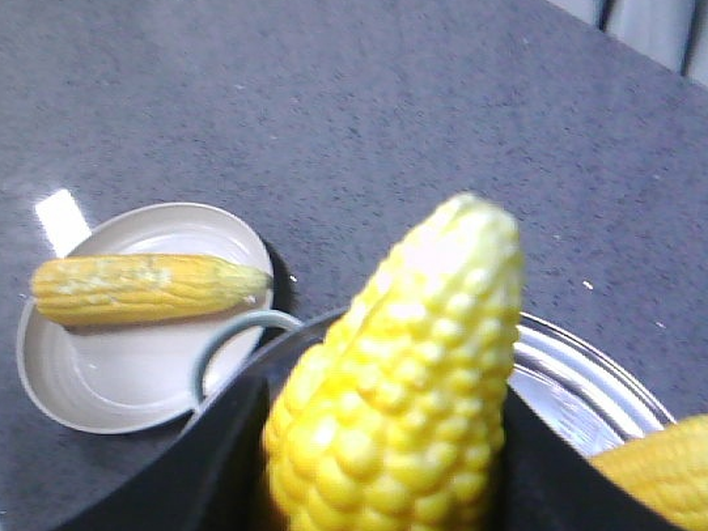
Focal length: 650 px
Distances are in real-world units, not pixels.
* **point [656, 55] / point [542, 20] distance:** 11.6 cm
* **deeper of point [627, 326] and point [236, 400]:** Point [627, 326]
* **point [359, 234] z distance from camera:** 51.0 cm
